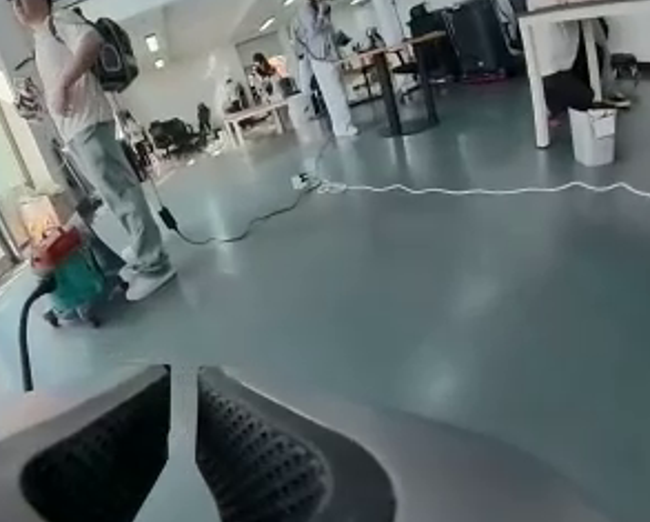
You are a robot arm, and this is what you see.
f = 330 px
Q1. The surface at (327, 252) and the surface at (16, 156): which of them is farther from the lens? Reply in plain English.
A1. Farther: the surface at (16, 156)

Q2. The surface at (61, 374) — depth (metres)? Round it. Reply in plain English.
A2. 1.0m.

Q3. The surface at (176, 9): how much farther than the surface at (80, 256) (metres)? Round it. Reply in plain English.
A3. By about 2.7m.

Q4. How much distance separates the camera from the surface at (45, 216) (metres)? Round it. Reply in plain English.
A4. 2.4m from the camera.

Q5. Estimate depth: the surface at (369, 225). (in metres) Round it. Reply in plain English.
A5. Its depth is about 1.7m.

